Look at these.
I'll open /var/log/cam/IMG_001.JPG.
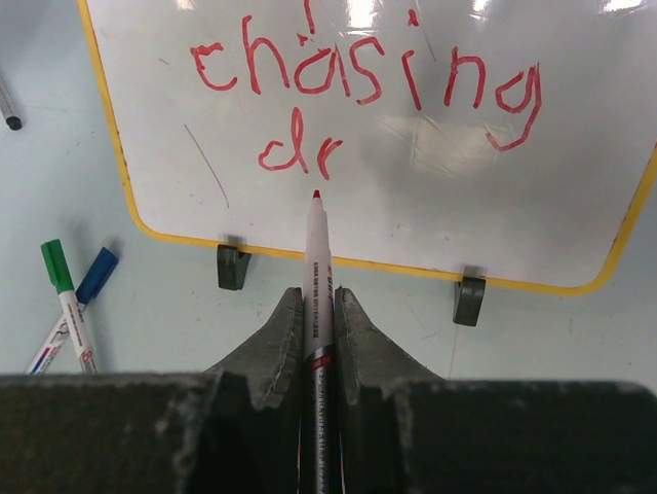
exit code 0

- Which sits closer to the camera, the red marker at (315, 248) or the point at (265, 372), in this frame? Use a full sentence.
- Out of the red marker at (315, 248) and the point at (265, 372), closest to the camera is the point at (265, 372).
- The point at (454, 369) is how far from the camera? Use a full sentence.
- Seen from the camera, the point at (454, 369) lies at a depth of 273 mm.
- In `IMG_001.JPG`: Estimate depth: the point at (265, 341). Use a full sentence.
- The point at (265, 341) has a depth from the camera of 97 mm.
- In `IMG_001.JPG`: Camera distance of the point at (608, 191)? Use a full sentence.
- The camera is separated from the point at (608, 191) by 229 mm.
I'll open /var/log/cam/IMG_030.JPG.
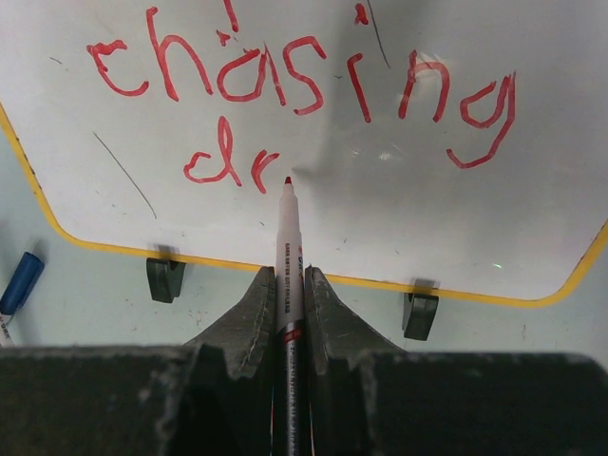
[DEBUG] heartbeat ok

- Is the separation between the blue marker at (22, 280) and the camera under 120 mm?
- No.
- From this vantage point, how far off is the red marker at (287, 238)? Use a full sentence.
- The distance from the camera to the red marker at (287, 238) is 153 mm.
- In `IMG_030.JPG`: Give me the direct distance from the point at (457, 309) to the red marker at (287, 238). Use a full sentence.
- The straight-line distance between the point at (457, 309) and the red marker at (287, 238) is 146 mm.
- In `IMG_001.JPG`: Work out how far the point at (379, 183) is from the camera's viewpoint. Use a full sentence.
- The point at (379, 183) sits 254 mm from the camera.
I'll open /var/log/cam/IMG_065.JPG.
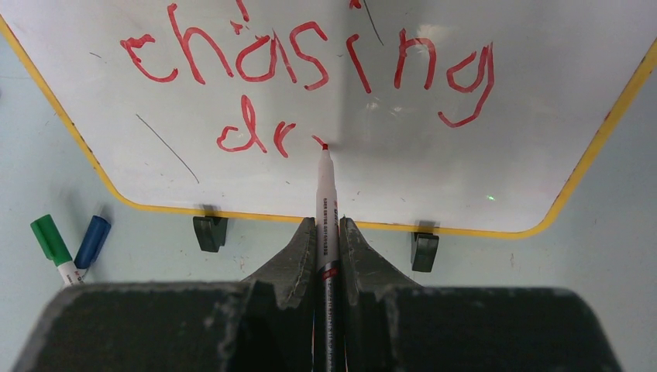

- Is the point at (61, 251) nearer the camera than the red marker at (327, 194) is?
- No.
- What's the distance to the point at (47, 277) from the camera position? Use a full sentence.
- The camera sees the point at (47, 277) at a depth of 271 mm.
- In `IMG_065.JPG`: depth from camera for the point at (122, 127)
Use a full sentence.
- The camera sees the point at (122, 127) at a depth of 198 mm.
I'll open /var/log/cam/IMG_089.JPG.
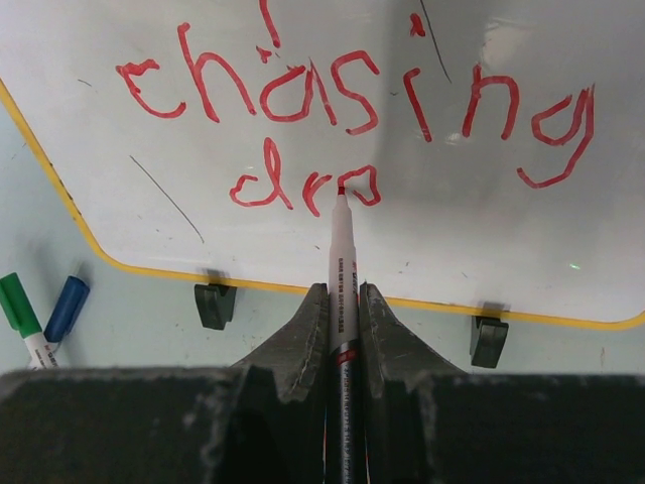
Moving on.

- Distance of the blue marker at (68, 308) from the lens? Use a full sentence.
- The blue marker at (68, 308) lies at roughly 280 mm from the camera.
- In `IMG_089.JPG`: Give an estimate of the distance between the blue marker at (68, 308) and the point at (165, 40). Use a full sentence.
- A straight line from the blue marker at (68, 308) to the point at (165, 40) would be 194 mm long.
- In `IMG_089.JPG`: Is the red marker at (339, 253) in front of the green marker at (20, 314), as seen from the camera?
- Yes.
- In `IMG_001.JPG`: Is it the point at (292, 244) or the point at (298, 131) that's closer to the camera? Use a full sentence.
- Measured from the camera, the closer of the point at (292, 244) and the point at (298, 131) is the point at (298, 131).
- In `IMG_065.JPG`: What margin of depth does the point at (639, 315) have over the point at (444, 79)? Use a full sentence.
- With the point at (444, 79) set to zero depth, the point at (639, 315) sits at 66 mm.
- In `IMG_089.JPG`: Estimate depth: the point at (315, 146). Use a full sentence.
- From the lens, the point at (315, 146) is about 179 mm away.
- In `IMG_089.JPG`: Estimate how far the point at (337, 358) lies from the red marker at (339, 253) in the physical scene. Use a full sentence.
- The straight-line distance between the red marker at (339, 253) and the point at (337, 358) is 52 mm.
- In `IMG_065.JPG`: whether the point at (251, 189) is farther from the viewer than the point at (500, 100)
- Yes.
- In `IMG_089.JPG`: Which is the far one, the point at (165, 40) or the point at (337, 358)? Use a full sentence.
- Checking the point at (165, 40) against the point at (337, 358), the farther from the camera turns out to be the point at (165, 40).
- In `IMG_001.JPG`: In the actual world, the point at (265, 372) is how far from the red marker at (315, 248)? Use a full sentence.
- Going straight from the point at (265, 372) to the red marker at (315, 248) covers 80 mm.
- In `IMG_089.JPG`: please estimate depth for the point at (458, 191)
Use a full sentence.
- The photo places the point at (458, 191) at a depth of 179 mm.
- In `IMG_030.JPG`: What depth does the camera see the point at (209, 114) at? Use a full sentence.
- Along the camera's viewing axis, the point at (209, 114) is 185 mm out.
